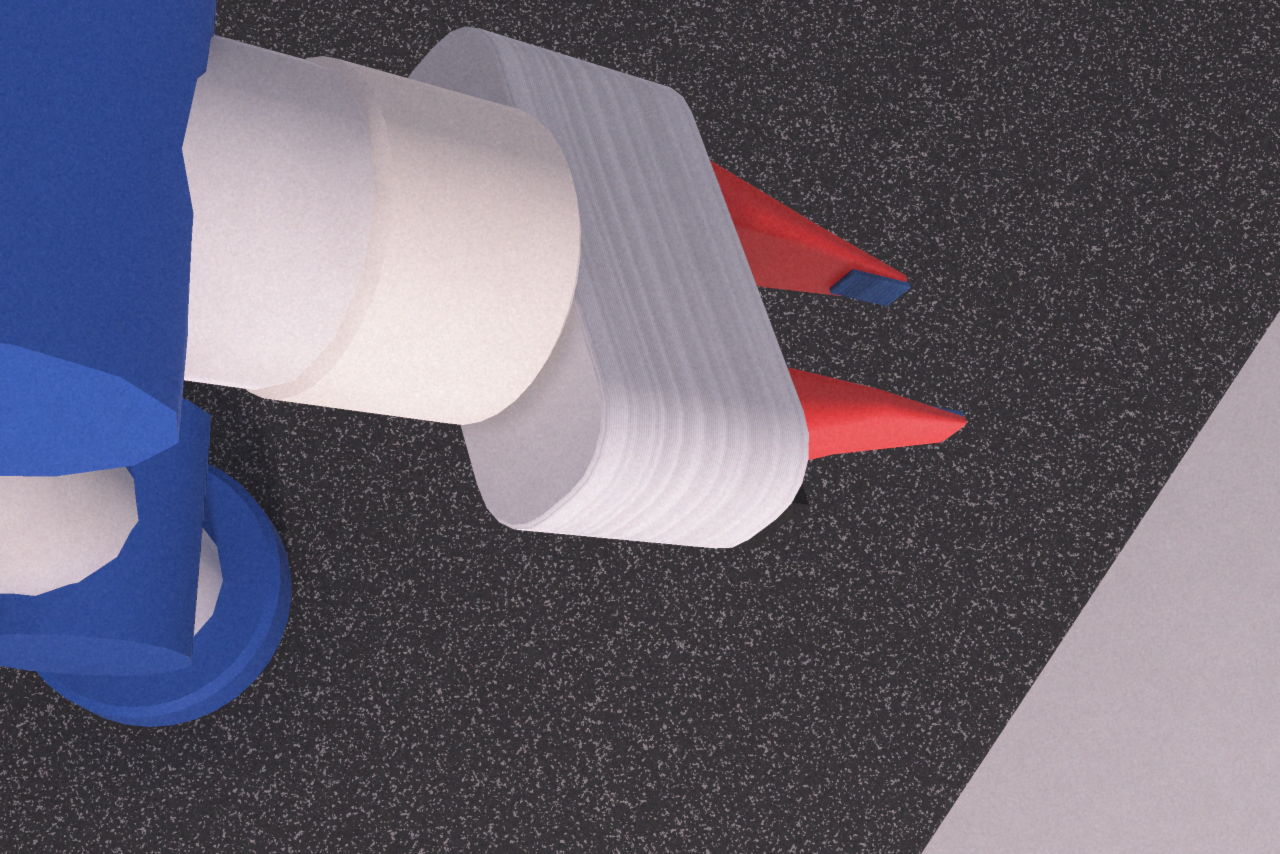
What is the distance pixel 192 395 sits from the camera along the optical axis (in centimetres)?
90.8

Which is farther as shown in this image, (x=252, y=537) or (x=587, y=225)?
(x=252, y=537)

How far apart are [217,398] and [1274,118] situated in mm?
526

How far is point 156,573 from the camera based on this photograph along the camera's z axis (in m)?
0.73

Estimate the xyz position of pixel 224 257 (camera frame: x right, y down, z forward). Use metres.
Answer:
(-0.077, -0.032, 0.362)

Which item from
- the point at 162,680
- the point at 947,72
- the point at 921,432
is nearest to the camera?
the point at 921,432

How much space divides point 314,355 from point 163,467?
37.3 cm

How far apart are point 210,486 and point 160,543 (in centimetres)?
12.5

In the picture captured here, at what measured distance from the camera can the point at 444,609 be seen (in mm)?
877

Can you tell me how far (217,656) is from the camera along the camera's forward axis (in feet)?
2.75

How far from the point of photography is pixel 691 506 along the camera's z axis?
1.422 feet

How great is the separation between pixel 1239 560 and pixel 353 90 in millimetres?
1546

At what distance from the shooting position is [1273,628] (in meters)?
1.78

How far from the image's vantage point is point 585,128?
17.92 inches

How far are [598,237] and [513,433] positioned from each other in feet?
0.16

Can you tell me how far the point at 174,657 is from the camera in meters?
0.75

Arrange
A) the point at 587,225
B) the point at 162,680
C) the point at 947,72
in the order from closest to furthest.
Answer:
the point at 587,225
the point at 162,680
the point at 947,72

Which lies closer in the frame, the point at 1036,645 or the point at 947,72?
the point at 1036,645

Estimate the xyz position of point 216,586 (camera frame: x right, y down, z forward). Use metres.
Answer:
(-0.183, 0.069, 0.838)

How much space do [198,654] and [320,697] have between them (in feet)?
0.20

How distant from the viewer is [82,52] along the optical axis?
13.04 inches

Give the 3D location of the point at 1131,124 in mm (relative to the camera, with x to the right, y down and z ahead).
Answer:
(239, -147, 943)

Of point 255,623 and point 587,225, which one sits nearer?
point 587,225
